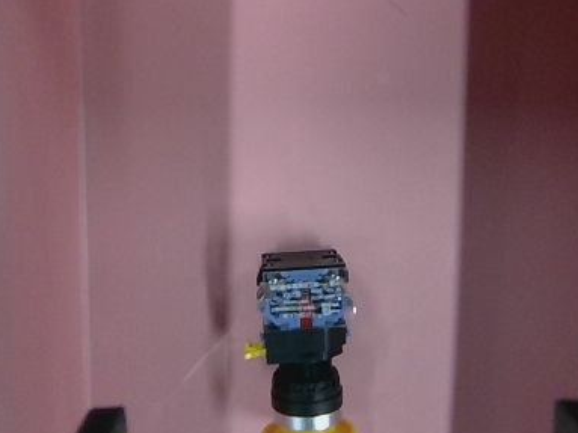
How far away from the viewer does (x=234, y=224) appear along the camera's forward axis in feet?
0.953

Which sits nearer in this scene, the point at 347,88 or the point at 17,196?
the point at 17,196

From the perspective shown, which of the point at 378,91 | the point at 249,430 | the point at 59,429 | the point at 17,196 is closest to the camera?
the point at 17,196

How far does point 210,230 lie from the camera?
290 millimetres

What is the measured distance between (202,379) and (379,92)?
0.464ft

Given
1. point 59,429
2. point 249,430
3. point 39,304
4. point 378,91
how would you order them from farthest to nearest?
point 249,430
point 378,91
point 59,429
point 39,304

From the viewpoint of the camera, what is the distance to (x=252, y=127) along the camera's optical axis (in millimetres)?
283

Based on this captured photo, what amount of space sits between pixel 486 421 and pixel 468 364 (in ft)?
0.094

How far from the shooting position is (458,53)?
0.284m

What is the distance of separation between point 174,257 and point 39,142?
8.0 centimetres

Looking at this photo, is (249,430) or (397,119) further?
(249,430)

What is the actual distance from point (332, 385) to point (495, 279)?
0.281ft

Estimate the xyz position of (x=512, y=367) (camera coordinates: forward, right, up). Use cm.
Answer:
(31.5, 9.8, -6.6)

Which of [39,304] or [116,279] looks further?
[116,279]

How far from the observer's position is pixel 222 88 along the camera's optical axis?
27.9 cm

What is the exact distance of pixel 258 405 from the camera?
12.10 inches

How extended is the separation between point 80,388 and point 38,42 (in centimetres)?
14.4

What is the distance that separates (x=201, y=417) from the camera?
0.306m

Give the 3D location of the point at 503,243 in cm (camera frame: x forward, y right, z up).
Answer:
(30.3, 9.2, -1.1)

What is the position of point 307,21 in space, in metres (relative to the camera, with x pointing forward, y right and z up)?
(0.277, 0.007, 0.078)

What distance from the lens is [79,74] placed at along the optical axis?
0.271m

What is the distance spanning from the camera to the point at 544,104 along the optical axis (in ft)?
0.956

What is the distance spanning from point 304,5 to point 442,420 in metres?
0.190
